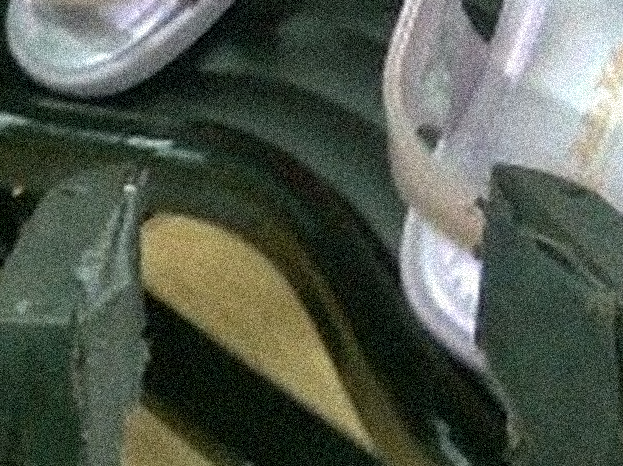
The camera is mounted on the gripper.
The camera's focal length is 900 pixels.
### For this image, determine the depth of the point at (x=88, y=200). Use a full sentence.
Looking through the camera, the point at (x=88, y=200) is about 9.5 centimetres away.

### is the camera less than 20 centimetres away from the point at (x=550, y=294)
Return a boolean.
True

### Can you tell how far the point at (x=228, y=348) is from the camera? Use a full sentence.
Seen from the camera, the point at (x=228, y=348) lies at a depth of 28.2 centimetres.

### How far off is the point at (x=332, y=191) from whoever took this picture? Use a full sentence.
The z-distance from the camera to the point at (x=332, y=191) is 18.7 centimetres.

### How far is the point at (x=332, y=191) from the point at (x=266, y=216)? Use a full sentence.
The point at (x=332, y=191) and the point at (x=266, y=216) are 1.5 centimetres apart.

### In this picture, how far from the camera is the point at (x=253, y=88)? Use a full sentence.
Seen from the camera, the point at (x=253, y=88) lies at a depth of 21.0 centimetres.

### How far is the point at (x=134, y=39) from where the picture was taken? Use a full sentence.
Along the camera's viewing axis, the point at (x=134, y=39) is 21.0 centimetres out.

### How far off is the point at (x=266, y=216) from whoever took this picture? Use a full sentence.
The point at (x=266, y=216) lies at roughly 18.8 centimetres from the camera.

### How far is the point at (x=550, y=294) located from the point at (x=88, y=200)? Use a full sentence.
Measured in 3D, the distance from the point at (x=550, y=294) to the point at (x=88, y=200) is 4.8 centimetres.

